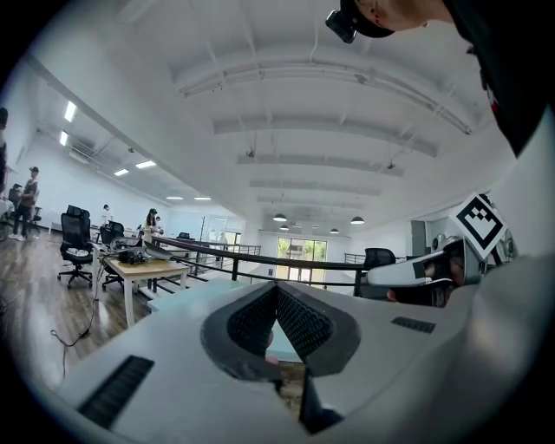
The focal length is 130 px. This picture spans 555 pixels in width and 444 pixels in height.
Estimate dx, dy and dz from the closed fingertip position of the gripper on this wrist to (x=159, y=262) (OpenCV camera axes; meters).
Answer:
(-1.388, 0.475, 1.136)

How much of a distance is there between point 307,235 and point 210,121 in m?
6.621

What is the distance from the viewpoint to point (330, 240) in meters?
6.919

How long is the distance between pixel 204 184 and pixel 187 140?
103.5 cm

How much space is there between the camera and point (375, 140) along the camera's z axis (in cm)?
253.9

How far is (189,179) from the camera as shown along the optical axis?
7.494 ft

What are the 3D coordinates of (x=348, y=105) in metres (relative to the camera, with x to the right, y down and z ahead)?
(1.407, -2.164, 1.827)

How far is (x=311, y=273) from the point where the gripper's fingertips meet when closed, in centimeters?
905.7

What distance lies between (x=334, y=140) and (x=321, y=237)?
5281 millimetres

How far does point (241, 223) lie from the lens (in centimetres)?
572.5

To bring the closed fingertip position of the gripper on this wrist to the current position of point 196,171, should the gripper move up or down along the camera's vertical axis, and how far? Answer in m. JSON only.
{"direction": "up", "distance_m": 1.061}

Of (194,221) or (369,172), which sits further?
(194,221)

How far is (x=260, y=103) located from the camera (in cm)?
206.0

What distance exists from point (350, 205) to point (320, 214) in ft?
5.661

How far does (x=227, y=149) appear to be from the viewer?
3409 mm

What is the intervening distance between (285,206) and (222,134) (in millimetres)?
5078

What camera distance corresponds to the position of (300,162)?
12.459ft

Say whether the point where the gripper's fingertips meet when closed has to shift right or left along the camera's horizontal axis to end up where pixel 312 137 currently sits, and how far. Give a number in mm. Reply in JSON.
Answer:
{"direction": "right", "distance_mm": 959}

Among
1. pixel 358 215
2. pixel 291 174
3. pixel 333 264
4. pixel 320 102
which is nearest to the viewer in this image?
pixel 333 264

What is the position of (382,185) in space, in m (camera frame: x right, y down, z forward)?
(4.312, -1.339, 4.249)

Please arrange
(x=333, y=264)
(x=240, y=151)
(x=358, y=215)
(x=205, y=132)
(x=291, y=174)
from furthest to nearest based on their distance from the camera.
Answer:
(x=358, y=215) > (x=291, y=174) > (x=240, y=151) > (x=205, y=132) > (x=333, y=264)

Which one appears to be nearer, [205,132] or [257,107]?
[257,107]

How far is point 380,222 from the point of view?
478.1 cm

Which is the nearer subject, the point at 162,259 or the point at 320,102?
the point at 162,259

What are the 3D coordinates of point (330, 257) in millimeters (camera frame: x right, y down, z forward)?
(3102, 2106, 6702)

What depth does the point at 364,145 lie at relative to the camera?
9.180 feet

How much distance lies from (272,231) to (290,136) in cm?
544.8
